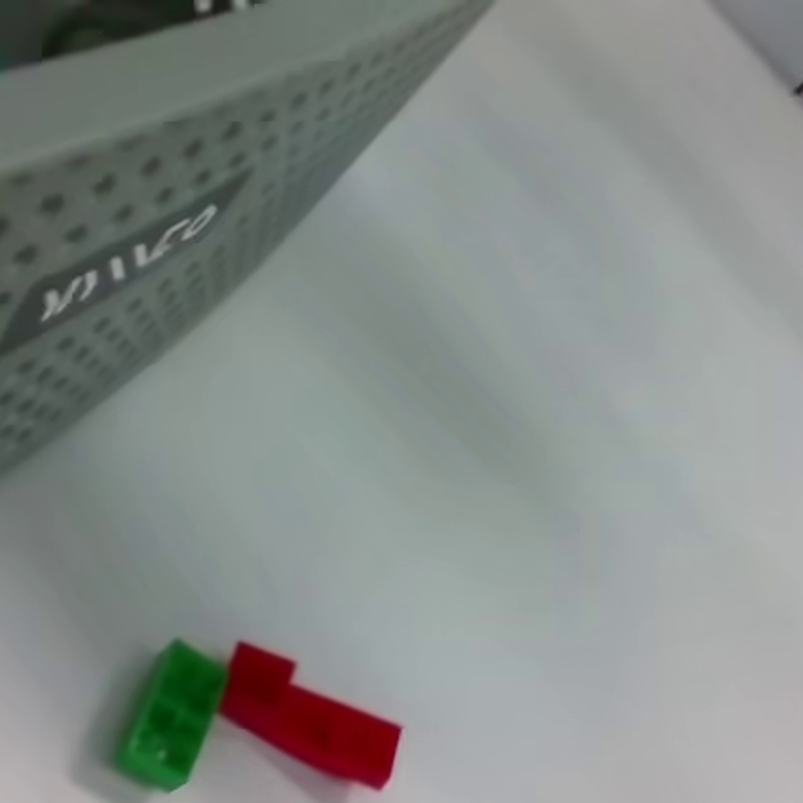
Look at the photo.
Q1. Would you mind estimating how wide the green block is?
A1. 1.8 cm

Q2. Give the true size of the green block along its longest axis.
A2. 3.3 cm

